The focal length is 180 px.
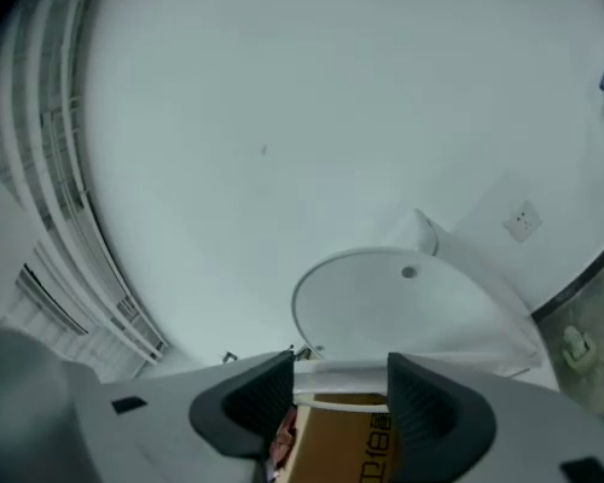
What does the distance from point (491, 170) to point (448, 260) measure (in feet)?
0.900

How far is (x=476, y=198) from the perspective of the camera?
11.03 inches

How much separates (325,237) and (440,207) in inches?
11.28

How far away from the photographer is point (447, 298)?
17.0 centimetres

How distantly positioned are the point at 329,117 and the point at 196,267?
0.806 meters

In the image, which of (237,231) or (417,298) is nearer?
(417,298)

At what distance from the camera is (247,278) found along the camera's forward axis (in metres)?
0.695

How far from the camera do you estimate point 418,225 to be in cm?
21.1

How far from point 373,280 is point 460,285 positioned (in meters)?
0.106

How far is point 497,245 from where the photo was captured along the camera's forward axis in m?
0.291

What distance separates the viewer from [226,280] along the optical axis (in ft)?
2.510

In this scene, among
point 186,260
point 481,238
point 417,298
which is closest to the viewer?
point 417,298

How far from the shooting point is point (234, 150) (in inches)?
17.91

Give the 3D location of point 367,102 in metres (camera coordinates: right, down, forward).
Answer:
(0.114, -0.273, 0.296)

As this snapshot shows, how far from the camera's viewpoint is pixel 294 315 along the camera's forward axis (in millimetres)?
334

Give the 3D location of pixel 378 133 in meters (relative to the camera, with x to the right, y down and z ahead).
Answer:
(0.141, -0.217, 0.316)

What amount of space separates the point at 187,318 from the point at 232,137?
141.0 centimetres

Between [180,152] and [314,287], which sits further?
[180,152]

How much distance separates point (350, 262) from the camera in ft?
0.721

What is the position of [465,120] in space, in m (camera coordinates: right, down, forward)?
(0.290, -0.244, 0.230)

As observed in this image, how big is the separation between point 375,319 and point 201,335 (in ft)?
5.488

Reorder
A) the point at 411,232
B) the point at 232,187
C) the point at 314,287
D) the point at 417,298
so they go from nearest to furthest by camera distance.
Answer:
the point at 417,298 < the point at 411,232 < the point at 314,287 < the point at 232,187

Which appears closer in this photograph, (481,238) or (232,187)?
(481,238)
